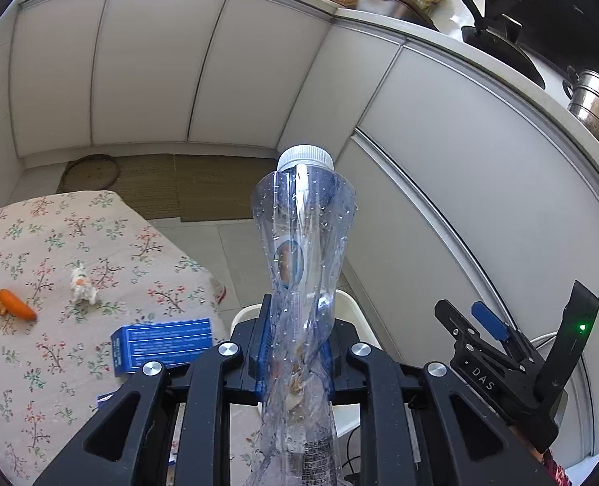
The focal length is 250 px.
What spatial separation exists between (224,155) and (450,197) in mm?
911

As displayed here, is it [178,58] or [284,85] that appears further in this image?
[284,85]

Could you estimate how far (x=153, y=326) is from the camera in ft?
0.772

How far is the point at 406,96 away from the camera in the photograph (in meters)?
0.506

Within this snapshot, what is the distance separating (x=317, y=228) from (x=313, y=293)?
2.4cm

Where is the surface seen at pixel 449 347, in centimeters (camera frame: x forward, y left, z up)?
(46.2, -34.7, -24.2)

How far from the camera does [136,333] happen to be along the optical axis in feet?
0.724

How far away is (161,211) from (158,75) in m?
0.478

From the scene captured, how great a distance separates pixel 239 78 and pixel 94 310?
0.852 m

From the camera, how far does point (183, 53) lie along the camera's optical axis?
22.52 inches

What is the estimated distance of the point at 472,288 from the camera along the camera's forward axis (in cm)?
42.0

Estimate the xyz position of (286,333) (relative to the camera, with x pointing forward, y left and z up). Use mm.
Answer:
(79, 4, -30)

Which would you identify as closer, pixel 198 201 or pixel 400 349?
pixel 400 349

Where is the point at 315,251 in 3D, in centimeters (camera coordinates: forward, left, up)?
(8.9, -0.6, -0.3)

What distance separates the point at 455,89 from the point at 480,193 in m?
0.239

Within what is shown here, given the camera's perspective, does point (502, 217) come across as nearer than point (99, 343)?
No

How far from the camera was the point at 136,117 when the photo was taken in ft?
2.198

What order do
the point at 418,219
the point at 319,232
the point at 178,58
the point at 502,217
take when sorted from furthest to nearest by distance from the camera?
1. the point at 178,58
2. the point at 418,219
3. the point at 502,217
4. the point at 319,232

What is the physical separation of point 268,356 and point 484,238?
498 mm

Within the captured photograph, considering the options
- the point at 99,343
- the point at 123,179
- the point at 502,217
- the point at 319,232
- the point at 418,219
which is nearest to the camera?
the point at 319,232

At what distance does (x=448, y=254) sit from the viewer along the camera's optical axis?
18.49 inches

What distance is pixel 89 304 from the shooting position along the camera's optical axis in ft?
0.788

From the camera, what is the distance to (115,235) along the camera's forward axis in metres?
0.324
